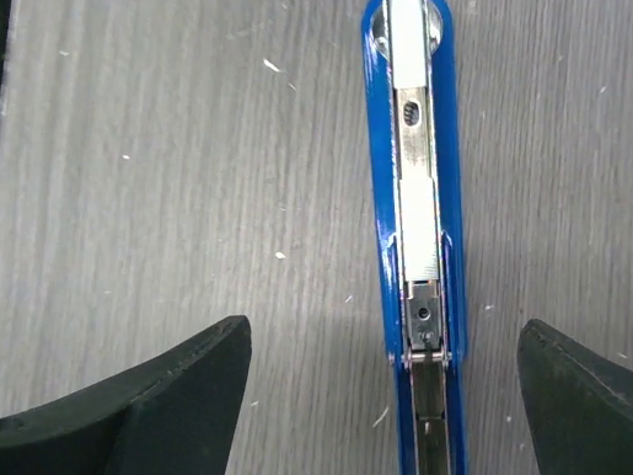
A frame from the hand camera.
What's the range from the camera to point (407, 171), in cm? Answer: 18.8 centimetres
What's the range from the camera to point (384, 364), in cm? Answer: 21.0 centimetres
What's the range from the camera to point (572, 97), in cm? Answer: 20.5 centimetres
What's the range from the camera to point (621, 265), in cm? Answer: 19.5 centimetres
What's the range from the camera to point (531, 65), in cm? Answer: 20.9 centimetres
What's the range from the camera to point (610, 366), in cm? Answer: 9.7 centimetres
